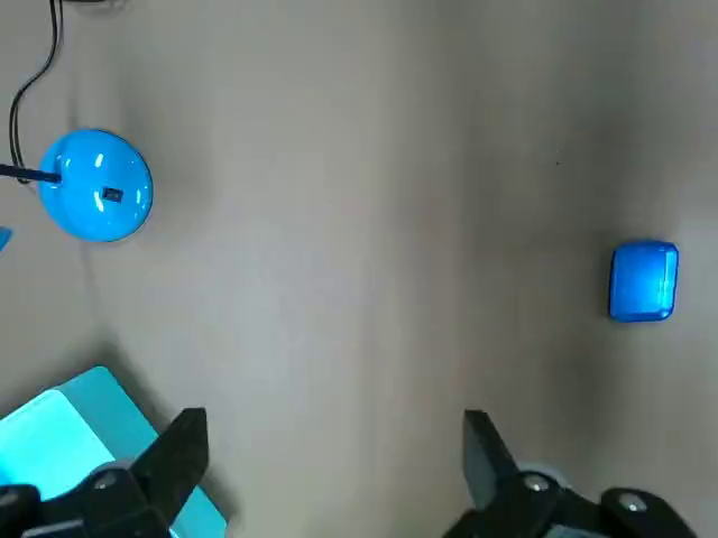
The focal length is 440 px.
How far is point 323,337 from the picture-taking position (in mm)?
600

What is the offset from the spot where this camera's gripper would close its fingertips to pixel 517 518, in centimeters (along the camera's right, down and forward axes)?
(3.7, -0.5, -7.6)

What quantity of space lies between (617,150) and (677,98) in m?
0.095

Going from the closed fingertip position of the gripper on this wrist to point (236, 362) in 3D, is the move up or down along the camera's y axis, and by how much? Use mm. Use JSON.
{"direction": "down", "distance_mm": 71}

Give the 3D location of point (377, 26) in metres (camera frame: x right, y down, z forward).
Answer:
(0.020, -0.306, 0.531)

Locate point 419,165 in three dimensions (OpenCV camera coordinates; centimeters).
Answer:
(7.5, -14.2, 56.1)

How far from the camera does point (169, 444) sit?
116 mm

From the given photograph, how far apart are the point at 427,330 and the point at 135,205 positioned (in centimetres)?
41.8

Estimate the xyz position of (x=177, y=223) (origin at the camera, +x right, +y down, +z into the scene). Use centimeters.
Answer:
(-24.1, -6.8, 57.1)

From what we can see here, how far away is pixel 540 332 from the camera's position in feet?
1.980

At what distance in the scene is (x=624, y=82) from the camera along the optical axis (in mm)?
546

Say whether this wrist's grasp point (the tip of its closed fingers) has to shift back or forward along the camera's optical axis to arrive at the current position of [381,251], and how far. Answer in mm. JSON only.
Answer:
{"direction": "forward", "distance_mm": 424}

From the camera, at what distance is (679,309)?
0.602 meters

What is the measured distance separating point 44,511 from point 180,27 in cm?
58.2

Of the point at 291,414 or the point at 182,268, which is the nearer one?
the point at 182,268

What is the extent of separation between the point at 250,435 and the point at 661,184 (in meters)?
0.660

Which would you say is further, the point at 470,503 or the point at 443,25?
the point at 470,503

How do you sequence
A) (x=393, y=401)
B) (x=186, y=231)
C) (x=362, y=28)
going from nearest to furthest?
(x=362, y=28) → (x=186, y=231) → (x=393, y=401)

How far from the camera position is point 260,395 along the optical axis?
614mm

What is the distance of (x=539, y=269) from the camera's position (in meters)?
0.588

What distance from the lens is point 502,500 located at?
91 mm

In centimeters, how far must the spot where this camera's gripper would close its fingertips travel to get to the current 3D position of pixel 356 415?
48.9

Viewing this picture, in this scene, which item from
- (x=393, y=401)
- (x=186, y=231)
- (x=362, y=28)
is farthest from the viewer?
(x=393, y=401)

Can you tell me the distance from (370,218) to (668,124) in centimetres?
40.2

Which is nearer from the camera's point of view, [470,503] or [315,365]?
[315,365]

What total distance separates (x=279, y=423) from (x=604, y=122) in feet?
1.955

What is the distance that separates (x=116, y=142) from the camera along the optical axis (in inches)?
21.37
